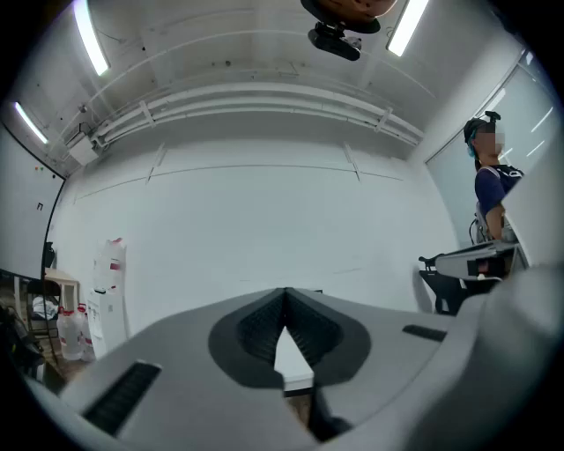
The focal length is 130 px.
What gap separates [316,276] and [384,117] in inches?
81.87

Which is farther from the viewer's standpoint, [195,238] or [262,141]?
[262,141]

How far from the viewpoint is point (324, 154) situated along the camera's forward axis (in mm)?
1460

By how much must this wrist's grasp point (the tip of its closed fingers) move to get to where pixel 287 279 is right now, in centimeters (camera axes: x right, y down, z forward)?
(2.4, 35.6, 84.4)

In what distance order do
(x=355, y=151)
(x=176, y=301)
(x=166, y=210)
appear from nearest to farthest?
(x=176, y=301) → (x=166, y=210) → (x=355, y=151)

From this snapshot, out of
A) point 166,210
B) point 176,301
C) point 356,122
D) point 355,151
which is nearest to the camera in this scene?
point 176,301

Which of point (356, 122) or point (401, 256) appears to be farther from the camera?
point (356, 122)

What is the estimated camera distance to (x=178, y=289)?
0.825m

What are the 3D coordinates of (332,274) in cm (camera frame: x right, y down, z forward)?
(39.5, 39.6, 99.7)

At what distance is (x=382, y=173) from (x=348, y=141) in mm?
681

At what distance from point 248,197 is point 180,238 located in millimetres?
698

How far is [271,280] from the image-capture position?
940 millimetres

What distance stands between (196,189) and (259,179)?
24.82 inches

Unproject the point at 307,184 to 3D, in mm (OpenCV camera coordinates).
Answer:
(242, -403, 1266)

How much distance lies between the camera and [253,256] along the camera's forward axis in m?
0.986

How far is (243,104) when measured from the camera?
1.108 m

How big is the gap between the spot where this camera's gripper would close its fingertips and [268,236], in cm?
95.0

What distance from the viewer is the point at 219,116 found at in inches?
62.38

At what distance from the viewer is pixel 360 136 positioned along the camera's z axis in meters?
1.759

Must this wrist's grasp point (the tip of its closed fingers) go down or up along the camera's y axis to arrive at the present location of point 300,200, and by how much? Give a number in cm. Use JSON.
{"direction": "up", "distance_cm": 28.1}

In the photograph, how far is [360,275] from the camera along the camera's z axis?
1013mm

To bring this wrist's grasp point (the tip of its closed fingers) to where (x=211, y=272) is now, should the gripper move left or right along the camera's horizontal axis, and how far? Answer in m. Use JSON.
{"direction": "left", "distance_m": 0.559}

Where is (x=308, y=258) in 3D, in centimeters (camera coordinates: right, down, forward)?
(20.1, 26.4, 102.4)

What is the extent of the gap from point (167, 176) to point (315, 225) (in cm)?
165.2

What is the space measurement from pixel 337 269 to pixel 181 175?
5.811 ft

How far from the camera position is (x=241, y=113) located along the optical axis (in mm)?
1644
